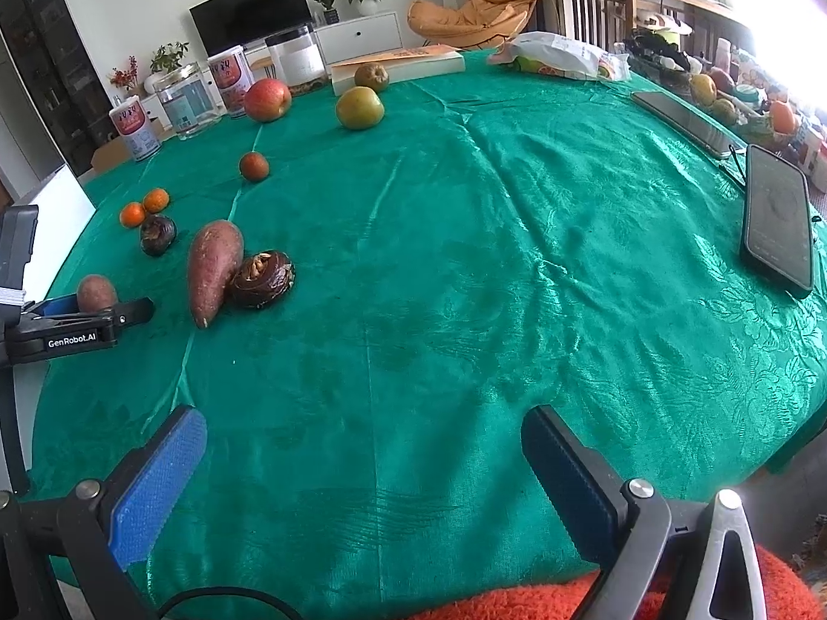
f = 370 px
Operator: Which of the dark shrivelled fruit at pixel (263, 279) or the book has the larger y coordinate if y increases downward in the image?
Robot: The dark shrivelled fruit
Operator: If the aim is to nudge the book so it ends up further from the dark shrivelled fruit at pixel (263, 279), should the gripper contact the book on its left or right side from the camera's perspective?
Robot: Left
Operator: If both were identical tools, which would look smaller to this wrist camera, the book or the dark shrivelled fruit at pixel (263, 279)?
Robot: The book
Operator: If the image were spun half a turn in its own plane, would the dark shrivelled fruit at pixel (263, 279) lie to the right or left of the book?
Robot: Right
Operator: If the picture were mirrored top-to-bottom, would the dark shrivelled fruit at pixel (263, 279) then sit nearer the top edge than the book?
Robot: Yes
